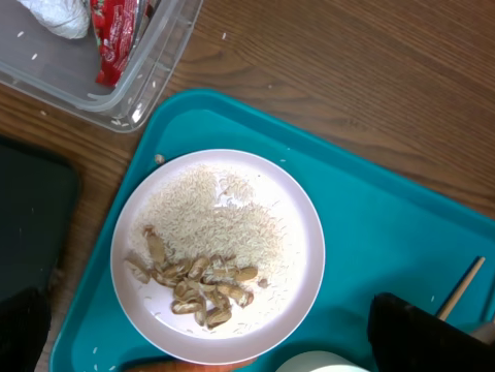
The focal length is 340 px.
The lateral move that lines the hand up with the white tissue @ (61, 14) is 0.112m left.
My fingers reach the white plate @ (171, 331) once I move 0.034m left, 0.173m down and 0.140m forward.
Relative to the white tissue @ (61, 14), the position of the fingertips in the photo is lower.
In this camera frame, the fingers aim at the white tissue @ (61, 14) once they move up.
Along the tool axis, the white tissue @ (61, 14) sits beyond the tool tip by 0.212m.
